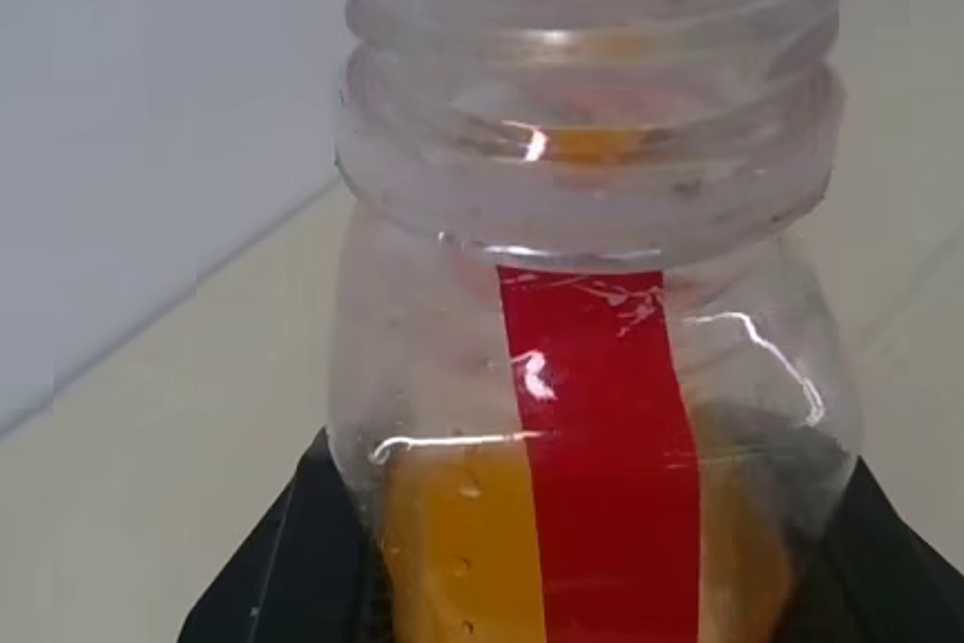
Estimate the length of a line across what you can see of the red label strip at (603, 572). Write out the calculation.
Real size ≈ 1.1 cm
Opposite edges: (542, 578), (698, 565)
Size in the image = √((698 - 542)² + (578 - 565)²) = 157 px
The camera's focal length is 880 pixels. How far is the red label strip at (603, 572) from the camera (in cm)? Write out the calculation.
Depth = focal length · real size / size in the image = 880 · 1.1 / 157 = 6.2 cm
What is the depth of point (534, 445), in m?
0.061
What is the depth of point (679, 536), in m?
0.061
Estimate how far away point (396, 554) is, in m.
0.066
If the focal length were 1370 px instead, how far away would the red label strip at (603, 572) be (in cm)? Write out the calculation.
Depth = focal length · real size / size in the image = 1370 · 1.1 / 157 = 9.6 cm
